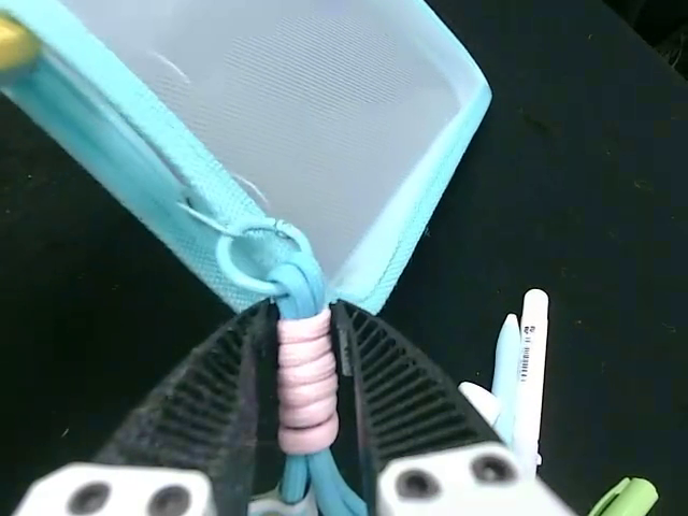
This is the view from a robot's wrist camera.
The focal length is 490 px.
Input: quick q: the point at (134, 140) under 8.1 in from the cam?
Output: yes
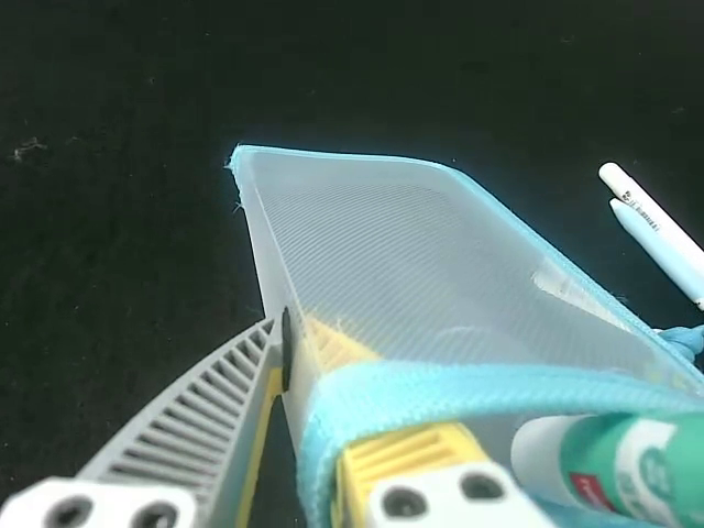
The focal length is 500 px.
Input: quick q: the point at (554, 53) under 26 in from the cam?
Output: yes
